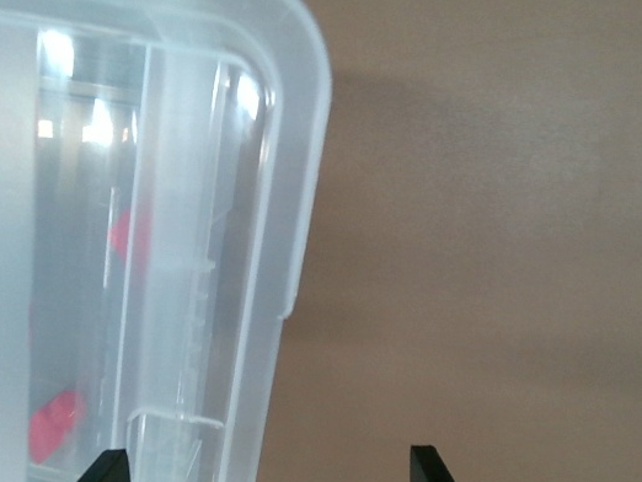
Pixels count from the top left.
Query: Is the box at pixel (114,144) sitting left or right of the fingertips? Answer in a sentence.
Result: With respect to the fingers, the box at pixel (114,144) is located on the left.
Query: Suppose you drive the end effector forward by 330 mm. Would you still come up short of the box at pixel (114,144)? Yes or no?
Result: no
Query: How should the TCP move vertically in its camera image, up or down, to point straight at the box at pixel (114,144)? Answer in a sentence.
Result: To point right at the box at pixel (114,144), the image-frame shift for the gripper is up.
